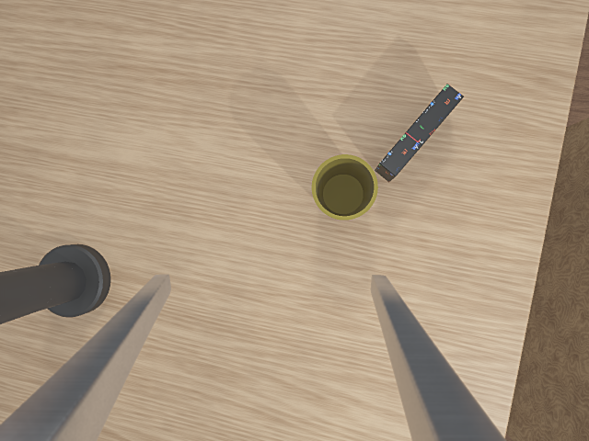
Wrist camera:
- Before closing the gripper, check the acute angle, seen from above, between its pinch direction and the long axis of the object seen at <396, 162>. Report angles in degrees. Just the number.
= 50
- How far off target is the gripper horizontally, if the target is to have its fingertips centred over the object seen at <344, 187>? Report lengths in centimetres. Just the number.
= 7
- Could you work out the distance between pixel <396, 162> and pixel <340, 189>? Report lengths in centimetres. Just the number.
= 8
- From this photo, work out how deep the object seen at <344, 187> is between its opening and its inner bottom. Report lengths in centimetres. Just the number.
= 8
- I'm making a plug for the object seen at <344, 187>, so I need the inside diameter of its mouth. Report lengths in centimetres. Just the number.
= 6
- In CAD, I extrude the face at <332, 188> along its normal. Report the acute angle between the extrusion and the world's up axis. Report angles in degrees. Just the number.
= 0
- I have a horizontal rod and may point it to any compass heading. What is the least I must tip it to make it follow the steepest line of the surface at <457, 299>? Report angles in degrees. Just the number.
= 0
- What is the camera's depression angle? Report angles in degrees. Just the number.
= 84
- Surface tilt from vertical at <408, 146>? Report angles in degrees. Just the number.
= 90
